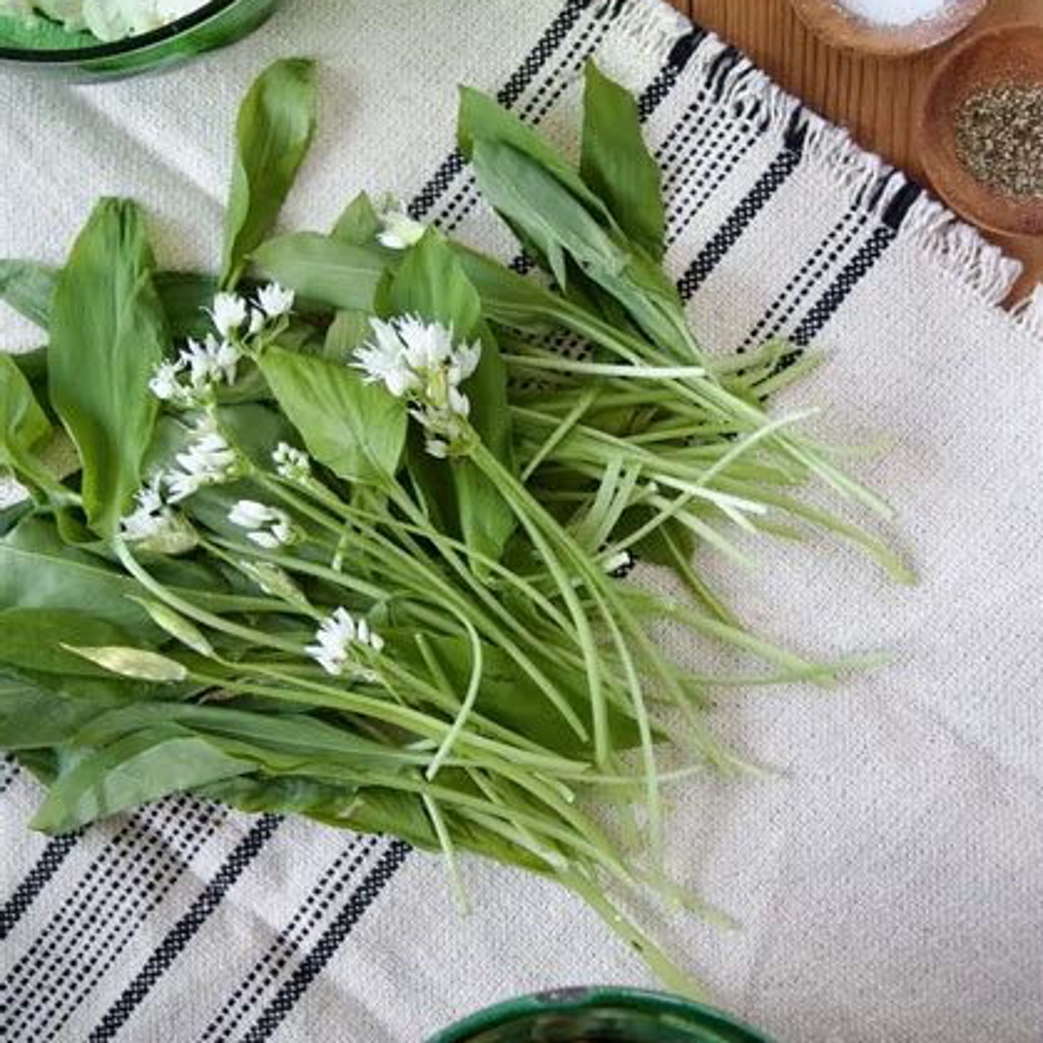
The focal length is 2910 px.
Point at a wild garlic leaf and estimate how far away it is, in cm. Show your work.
Location: (108, 357)
Endpoints: (105, 533), (108, 200)
Size in pixels = √((108 − 105)² + (533 − 200)²) = 333 px
Actual size ≈ 9.2 cm
Depth = focal length × actual size / size in pixels = 2910 × 9.2 / 333 = 80.4 cm
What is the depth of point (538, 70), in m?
0.848
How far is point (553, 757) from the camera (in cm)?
78.7
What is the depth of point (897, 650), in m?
0.821
